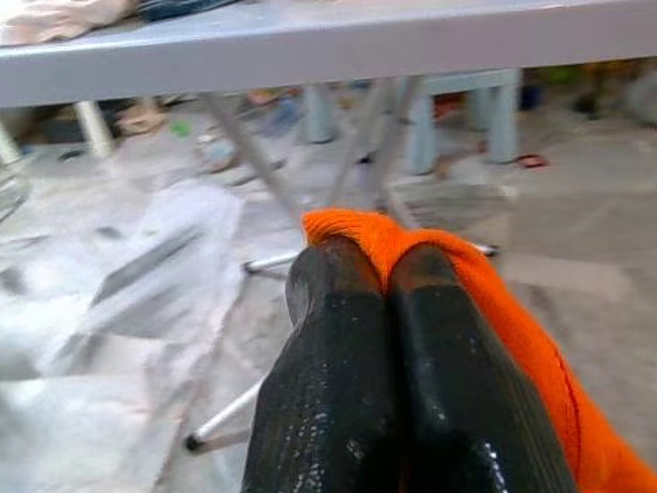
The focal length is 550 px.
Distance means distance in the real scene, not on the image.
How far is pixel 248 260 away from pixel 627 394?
886 mm

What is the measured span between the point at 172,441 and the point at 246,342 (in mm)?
258

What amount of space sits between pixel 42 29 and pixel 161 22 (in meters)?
0.090

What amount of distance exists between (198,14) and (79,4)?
0.300ft

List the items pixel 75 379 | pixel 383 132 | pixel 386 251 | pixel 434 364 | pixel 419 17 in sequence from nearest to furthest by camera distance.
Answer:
pixel 434 364
pixel 386 251
pixel 419 17
pixel 383 132
pixel 75 379

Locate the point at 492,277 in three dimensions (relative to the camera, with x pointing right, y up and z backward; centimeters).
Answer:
(3.0, -0.6, -10.0)

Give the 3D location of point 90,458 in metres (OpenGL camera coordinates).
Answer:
(-0.429, -0.383, -0.989)

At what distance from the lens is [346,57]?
1.350ft

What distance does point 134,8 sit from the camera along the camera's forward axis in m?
0.470

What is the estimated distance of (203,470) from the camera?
3.086 feet

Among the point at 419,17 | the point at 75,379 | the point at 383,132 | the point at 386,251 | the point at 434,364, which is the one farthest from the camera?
the point at 75,379

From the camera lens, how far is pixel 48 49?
0.427 m

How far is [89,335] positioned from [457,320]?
1328 millimetres

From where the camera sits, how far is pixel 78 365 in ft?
3.869

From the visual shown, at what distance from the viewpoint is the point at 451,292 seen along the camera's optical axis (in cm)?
7.3

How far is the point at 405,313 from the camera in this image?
0.070m

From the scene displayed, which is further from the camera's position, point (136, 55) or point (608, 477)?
point (136, 55)

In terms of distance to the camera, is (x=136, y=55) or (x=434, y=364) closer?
(x=434, y=364)

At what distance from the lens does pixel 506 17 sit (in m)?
0.384

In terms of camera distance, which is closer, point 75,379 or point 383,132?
point 383,132

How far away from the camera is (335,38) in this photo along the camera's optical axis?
1.325ft

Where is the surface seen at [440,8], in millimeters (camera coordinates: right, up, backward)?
(80, 168, -392)

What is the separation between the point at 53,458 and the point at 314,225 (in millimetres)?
1101
